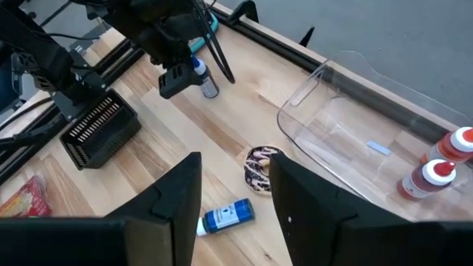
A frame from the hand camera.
Operator: If this photo were flipped left-to-right, on which side would the white cap near <440, 180> appear, left or right?
Robot: Left.
Operator: If this photo were cut into a left photo and a right photo, which one, right or left, would the white cap near <440, 180> mostly fit into?
Robot: Right.
